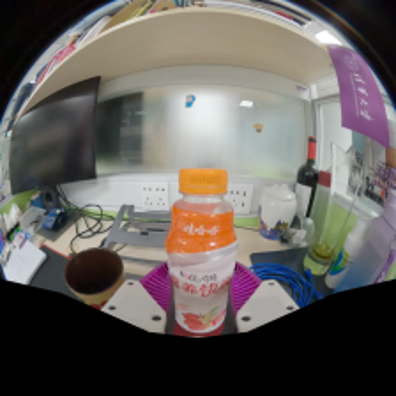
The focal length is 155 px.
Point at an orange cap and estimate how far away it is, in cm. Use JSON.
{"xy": [204, 181], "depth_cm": 9.4}
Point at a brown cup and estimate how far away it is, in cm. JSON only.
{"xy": [92, 275], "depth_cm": 17.3}
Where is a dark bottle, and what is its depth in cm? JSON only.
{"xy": [306, 186], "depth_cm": 34.0}
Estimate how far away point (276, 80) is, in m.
0.309
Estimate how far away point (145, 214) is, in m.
0.375
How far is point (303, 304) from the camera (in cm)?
16.8
